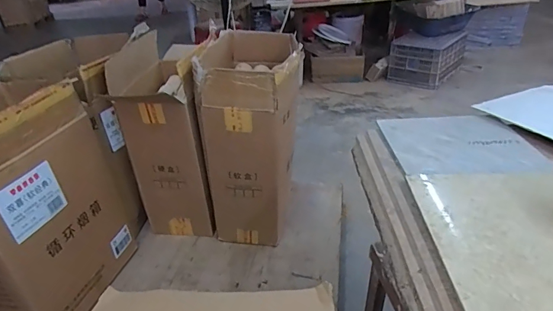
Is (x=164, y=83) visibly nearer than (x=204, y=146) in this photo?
No

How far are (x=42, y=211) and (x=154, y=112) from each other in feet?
1.366

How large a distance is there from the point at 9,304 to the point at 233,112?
819 mm

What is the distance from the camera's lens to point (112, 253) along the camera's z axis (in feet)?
4.211

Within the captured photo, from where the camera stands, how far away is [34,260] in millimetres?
1022

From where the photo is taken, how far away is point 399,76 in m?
2.786

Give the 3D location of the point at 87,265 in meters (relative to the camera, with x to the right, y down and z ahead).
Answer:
(-0.581, 0.336, 1.178)

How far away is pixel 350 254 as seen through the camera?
1455mm

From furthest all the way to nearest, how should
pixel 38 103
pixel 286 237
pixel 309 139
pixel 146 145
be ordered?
pixel 309 139 > pixel 286 237 > pixel 146 145 > pixel 38 103

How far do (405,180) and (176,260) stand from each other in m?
0.931

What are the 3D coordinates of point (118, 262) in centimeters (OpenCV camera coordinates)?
(-54.1, 36.5, 131.8)

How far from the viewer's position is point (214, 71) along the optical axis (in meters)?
1.135

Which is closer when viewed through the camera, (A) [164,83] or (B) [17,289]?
(B) [17,289]

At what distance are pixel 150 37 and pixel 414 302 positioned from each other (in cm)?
131.1

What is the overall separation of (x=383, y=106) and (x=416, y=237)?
196.3cm

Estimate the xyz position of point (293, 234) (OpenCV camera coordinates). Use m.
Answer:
(0.062, 0.298, 1.464)

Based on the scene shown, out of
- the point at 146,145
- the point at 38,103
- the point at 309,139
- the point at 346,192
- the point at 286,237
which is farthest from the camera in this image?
the point at 309,139

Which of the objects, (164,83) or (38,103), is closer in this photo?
(38,103)

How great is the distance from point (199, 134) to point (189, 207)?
303 mm

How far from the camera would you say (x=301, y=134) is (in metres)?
2.246

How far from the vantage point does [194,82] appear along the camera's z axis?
46.27 inches

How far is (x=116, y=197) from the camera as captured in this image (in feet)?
4.307

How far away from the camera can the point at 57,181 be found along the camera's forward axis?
105.9 centimetres
